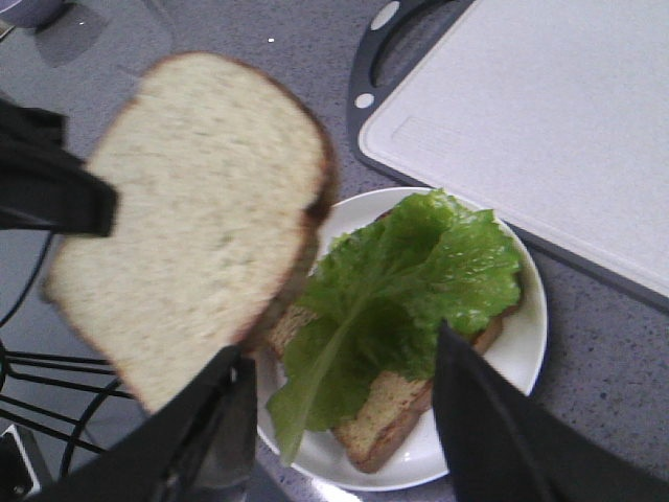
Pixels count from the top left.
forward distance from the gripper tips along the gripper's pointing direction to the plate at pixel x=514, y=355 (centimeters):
13.3
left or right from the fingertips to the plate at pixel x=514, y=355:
right
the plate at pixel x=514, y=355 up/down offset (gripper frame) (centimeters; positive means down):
8.0
